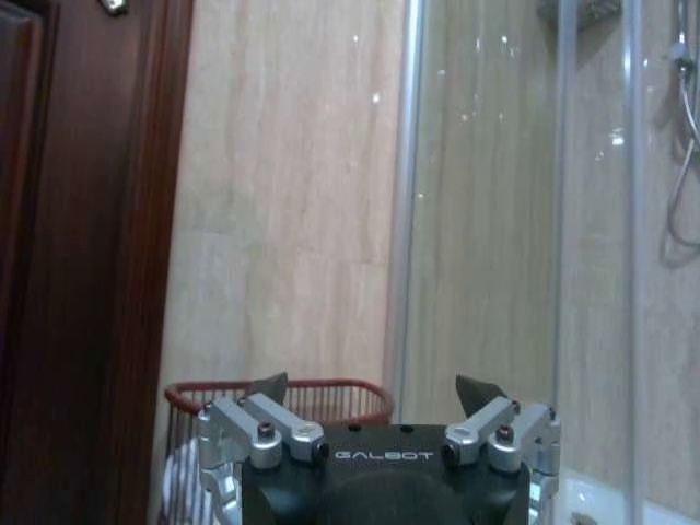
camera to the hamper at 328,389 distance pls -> approximately 76 cm
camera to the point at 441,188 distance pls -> approximately 84 cm
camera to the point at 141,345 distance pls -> approximately 57 cm
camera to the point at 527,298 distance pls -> approximately 65 cm
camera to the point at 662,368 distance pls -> approximately 114 cm
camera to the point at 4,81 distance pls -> approximately 58 cm
